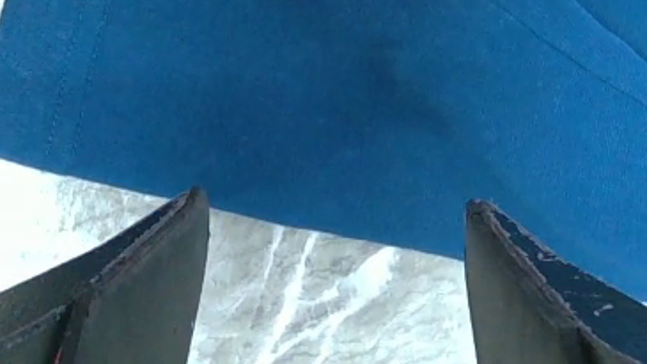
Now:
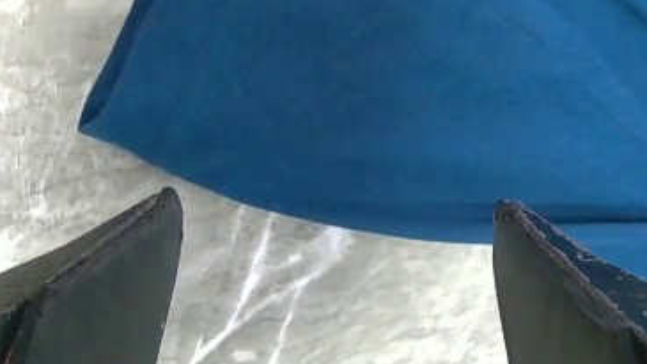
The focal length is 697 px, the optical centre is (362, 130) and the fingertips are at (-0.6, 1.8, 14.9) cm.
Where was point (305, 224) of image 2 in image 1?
[339, 258]
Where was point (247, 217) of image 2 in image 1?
[280, 253]
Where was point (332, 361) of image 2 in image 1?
out of view
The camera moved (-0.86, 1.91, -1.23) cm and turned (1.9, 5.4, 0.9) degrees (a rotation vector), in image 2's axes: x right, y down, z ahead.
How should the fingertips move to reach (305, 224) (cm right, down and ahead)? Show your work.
Match in image 1: (339, 258)
Lens distortion: small
With the camera's turn undone = (339, 258) rotated by (-1.9, -5.4, -0.9) degrees = (275, 284)
Parallax in y = 284 - 224 = 60 px
Pixels from centre = 284 - 130 = 154 px
Depth = (focal length · move down - pixels from centre · move ahead) / parallax = (697 · 1.91 - 154 · (-1.23)) / 60 = (1331.27 - (-189.42)) / 60 = 1520.69 / 60 = 25.3 cm
Right of the camera = (x - centre x) · depth / focal length = (305 - 362) · 25.3 / 697 = -2.1 cm
Down from the camera = (y - centre y) · depth / focal length = (224 - 130) · 25.3 / 697 = 3.4 cm
Offset = (right, down, depth) - fingertips = (-2.1, 3.4, 25.3) - (-0.6, 1.8, 14.9) = (-1.5, 1.6, 10.4) cm
Between the fingers? no
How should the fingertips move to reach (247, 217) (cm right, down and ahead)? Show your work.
Match in image 1: (280, 253)
Lens distortion: small
With the camera's turn undone = (280, 253) rotated by (-1.9, -5.4, -0.9) degrees = (214, 281)
Parallax in y = 281 - 217 = 64 px
Pixels from centre = 281 - 130 = 151 px
Depth = (focal length · move down - pixels from centre · move ahead) / parallax = (697 · 1.91 - 151 · (-1.23)) / 64 = (1331.27 - (-185.73)) / 64 = 1517 / 64 = 23.7 cm
Right of the camera = (x - centre x) · depth / focal length = (247 - 362) · 23.7 / 697 = -3.9 cm
Down from the camera = (y - centre y) · depth / focal length = (217 - 130) · 23.7 / 697 = 3.0 cm
Offset = (right, down, depth) - fingertips = (-3.9, 3.0, 23.7) - (-0.6, 1.8, 14.9) = (-3.3, 1.2, 8.8) cm
Between the fingers? no
